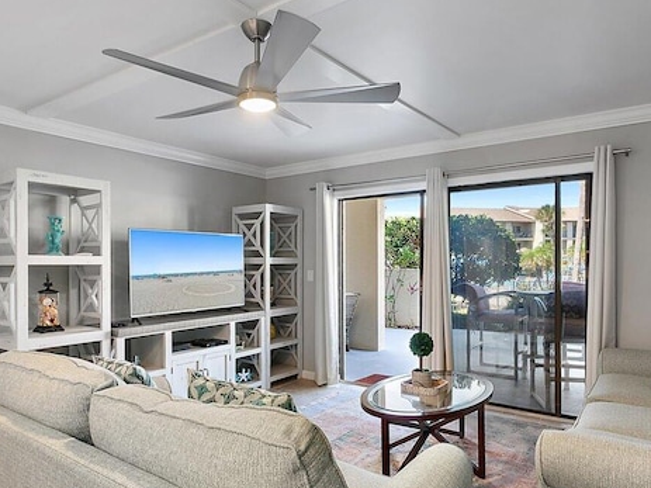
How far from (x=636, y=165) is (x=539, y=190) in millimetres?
725

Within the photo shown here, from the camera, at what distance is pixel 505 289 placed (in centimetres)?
419

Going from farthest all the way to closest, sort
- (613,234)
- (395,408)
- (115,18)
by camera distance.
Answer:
(613,234) → (395,408) → (115,18)

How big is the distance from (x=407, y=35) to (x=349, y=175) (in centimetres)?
267

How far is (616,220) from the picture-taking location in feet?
11.6

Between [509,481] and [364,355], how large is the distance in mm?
4114

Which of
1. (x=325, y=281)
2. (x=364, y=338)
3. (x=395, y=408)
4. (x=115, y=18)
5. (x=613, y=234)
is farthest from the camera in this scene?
(x=364, y=338)

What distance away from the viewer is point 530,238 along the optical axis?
407 cm

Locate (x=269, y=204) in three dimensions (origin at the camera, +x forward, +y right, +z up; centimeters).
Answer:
(505, -59, 41)

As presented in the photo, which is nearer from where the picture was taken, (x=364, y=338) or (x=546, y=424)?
(x=546, y=424)

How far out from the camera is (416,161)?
4.49 meters

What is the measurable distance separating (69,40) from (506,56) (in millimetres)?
2194

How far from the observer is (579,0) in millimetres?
1975

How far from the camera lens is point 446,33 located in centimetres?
226

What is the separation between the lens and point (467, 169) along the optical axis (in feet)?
13.8

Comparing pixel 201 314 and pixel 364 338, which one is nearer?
pixel 201 314

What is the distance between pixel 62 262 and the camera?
128 inches

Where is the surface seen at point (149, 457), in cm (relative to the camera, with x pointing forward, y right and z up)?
(124, -46, -56)

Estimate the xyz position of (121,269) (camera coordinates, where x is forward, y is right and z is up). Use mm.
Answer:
(4129, -1761, -220)

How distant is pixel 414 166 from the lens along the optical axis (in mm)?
4506

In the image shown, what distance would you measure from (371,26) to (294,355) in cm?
389

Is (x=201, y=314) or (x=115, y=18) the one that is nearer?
(x=115, y=18)

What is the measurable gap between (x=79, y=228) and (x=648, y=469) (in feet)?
12.5
